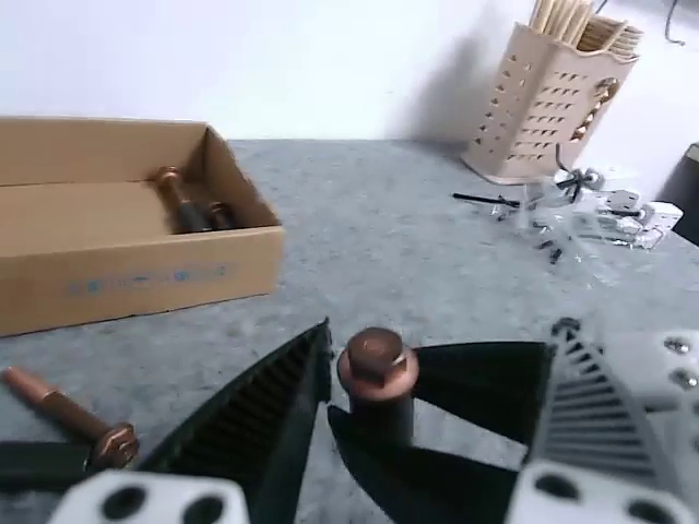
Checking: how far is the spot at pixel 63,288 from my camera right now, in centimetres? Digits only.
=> 23.9
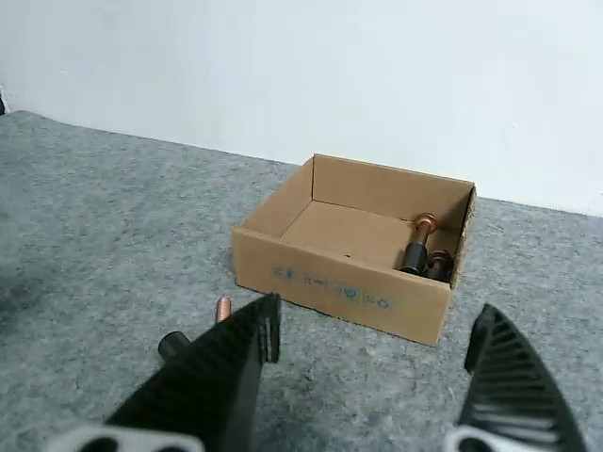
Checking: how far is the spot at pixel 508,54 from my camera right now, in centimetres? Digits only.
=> 38.4
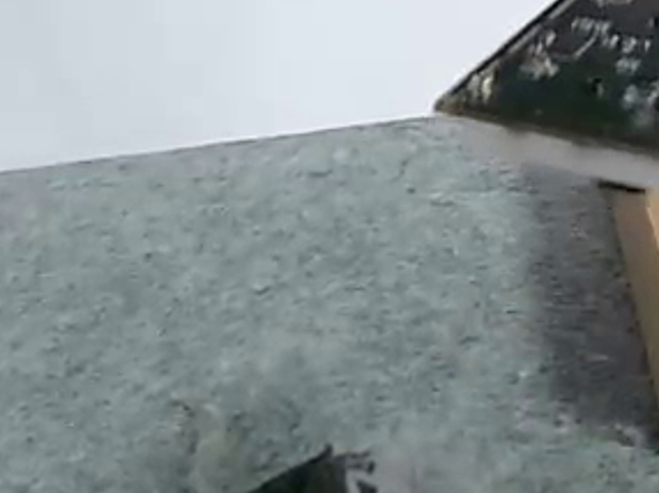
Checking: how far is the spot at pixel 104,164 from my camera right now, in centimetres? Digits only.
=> 48.8
